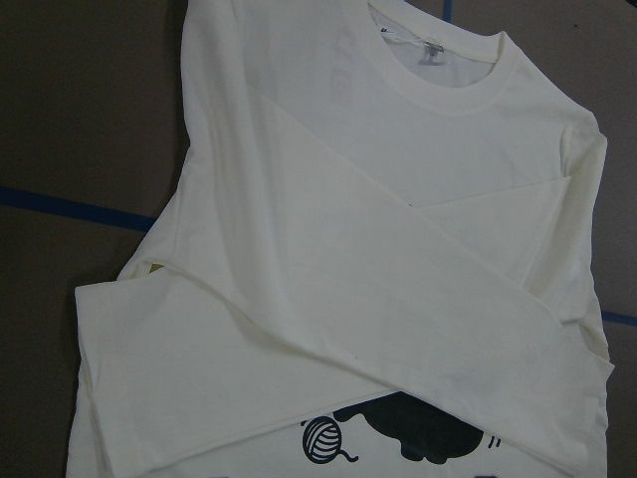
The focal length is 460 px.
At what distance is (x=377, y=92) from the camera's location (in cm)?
38.7

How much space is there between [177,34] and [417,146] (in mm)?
210

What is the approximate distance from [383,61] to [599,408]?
0.406 meters

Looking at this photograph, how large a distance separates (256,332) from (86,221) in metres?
0.128

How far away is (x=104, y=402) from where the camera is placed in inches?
10.60

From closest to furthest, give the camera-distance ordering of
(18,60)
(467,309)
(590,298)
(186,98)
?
(18,60) → (186,98) → (467,309) → (590,298)

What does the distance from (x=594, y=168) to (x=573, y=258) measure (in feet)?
0.363

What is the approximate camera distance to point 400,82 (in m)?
0.400

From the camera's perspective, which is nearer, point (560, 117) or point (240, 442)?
point (240, 442)

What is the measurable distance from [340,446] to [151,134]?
0.253m

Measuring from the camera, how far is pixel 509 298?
1.398 feet

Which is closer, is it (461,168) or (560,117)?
(461,168)

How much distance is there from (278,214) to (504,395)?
0.858 ft

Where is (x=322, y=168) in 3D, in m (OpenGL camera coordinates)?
(0.003, 0.056, -0.355)

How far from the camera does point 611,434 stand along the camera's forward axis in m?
0.479

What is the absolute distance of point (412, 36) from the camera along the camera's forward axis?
0.412 meters

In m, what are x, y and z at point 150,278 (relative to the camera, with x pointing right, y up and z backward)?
(-0.105, -0.023, -0.289)

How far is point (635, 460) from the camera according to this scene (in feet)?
1.618

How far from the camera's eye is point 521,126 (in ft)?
1.532

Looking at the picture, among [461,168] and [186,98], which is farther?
[461,168]

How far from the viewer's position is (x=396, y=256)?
1.236 ft

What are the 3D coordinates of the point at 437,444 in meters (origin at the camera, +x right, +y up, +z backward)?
(0.096, -0.164, -0.374)

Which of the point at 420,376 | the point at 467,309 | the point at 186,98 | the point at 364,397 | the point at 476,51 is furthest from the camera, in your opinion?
the point at 476,51
